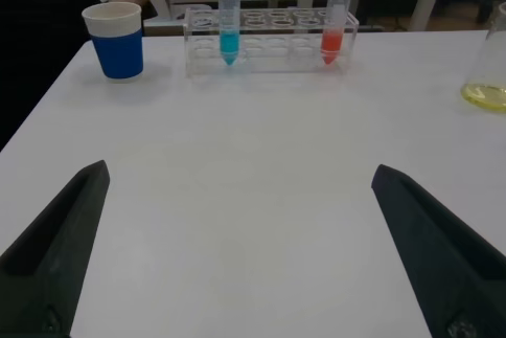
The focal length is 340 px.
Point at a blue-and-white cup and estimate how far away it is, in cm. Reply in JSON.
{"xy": [111, 19], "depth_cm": 41.7}
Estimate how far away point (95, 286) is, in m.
0.252
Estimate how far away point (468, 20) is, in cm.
274.4
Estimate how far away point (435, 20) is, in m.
2.766
